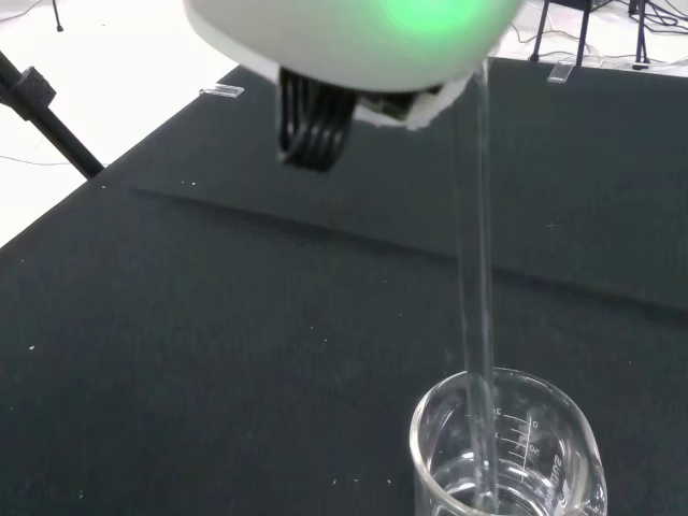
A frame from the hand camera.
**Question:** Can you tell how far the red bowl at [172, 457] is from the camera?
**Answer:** I'd need a view that shows the red bowl, and this one doesn't.

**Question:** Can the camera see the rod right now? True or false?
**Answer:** true

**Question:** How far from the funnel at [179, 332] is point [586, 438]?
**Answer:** I can't see the funnel here.

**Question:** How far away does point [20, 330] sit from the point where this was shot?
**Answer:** The estimated depth of point [20, 330] from the camera is 45.1cm.

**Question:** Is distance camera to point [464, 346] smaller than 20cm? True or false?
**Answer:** false

